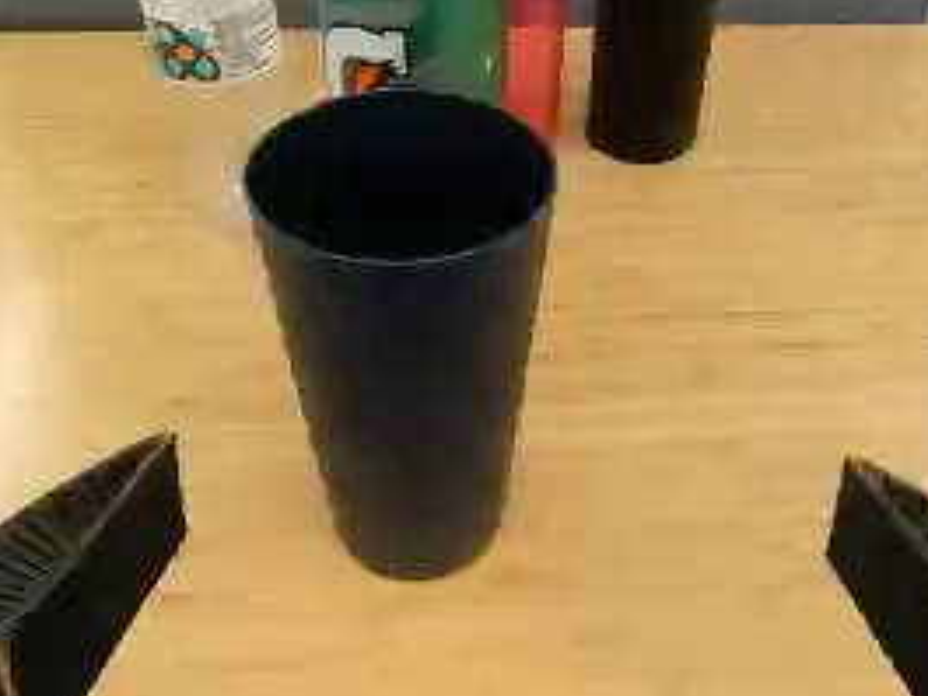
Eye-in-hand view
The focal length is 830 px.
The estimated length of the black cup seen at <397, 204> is 17.0 cm.
